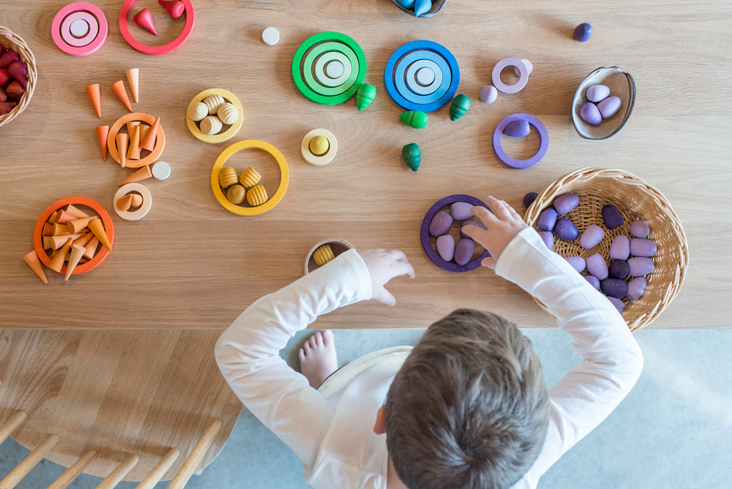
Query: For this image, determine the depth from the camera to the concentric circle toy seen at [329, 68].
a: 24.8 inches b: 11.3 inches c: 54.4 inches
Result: a
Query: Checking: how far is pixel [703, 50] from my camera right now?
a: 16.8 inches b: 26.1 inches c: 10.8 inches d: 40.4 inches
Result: b
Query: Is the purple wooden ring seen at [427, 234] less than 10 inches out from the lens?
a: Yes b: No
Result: b
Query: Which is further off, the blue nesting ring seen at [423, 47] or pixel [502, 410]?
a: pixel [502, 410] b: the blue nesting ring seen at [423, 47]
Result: b
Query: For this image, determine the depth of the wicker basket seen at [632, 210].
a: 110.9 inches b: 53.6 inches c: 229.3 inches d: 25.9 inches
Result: d
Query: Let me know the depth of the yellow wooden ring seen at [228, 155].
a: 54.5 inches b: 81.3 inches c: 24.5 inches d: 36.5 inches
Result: c
